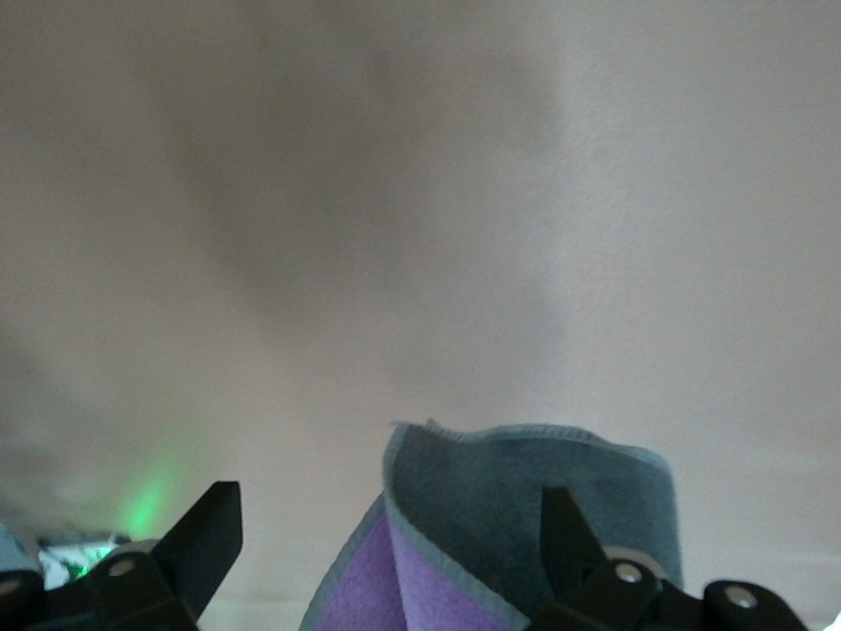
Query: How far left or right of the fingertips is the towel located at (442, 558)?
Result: 0.6 inches to the right
